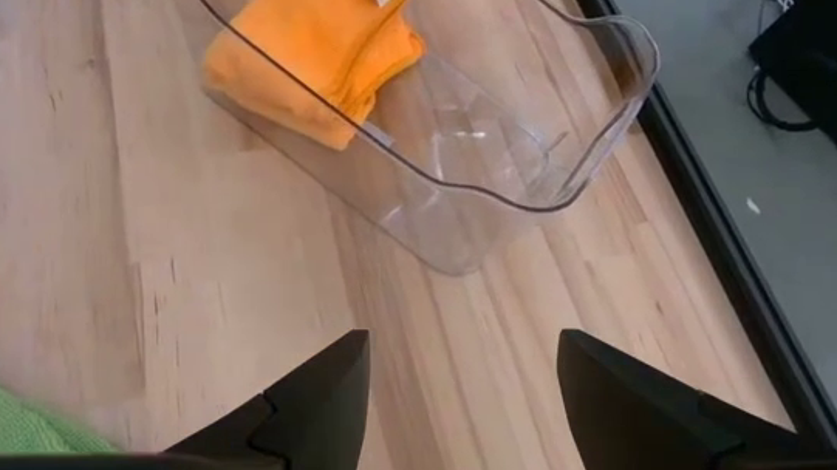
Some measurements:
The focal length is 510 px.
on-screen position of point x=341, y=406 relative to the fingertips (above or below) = below
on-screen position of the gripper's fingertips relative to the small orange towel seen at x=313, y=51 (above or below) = below
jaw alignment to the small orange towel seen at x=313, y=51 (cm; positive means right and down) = (-7.9, -6.8)
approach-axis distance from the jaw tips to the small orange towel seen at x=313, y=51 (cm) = 24.0
